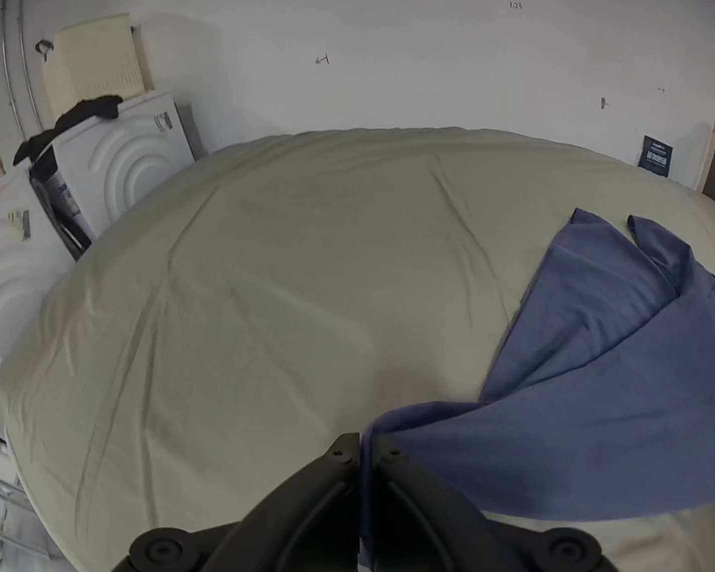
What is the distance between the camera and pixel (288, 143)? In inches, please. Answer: 30.6 inches
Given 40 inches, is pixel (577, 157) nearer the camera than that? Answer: yep
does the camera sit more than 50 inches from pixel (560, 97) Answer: nope
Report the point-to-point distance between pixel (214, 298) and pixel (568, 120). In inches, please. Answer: 45.7 inches
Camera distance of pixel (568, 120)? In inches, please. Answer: 28.0 inches
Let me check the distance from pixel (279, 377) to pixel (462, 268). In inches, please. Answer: 8.1 inches
